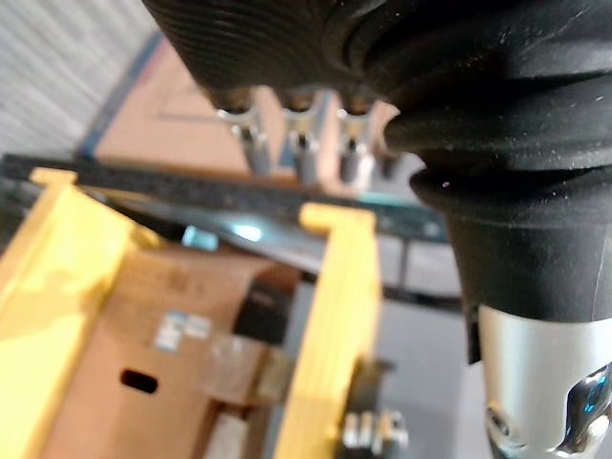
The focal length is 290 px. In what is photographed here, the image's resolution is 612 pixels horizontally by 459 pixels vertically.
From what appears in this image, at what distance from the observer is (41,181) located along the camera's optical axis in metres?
0.480

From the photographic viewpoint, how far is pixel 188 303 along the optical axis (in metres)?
0.518

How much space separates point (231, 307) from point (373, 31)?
1.619ft

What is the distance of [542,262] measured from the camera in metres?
0.071

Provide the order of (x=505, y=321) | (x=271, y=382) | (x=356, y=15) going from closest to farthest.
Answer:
(x=356, y=15) → (x=505, y=321) → (x=271, y=382)

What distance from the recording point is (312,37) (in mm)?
69

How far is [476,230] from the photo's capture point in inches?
3.06

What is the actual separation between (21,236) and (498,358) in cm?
61.7

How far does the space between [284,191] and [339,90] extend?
0.309 m

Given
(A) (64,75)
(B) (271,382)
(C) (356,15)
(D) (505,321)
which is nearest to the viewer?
(C) (356,15)

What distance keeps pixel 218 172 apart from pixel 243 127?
437mm

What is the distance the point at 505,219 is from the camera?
0.062m

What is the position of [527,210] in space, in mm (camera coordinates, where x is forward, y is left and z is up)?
(59, -43, 5)

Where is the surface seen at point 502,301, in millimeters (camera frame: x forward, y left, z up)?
(85, -55, -19)

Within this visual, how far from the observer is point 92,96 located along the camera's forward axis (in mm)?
678

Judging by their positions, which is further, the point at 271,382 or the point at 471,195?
the point at 271,382

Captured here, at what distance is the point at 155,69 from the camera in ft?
2.265

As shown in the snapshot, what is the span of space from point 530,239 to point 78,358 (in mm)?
685

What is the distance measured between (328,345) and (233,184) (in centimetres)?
25.4

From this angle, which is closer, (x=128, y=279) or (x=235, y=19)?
(x=235, y=19)

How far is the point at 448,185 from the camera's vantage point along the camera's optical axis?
7.1cm

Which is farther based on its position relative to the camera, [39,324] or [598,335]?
[39,324]

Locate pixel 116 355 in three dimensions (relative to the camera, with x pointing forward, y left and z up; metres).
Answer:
(0.506, 0.346, -0.205)
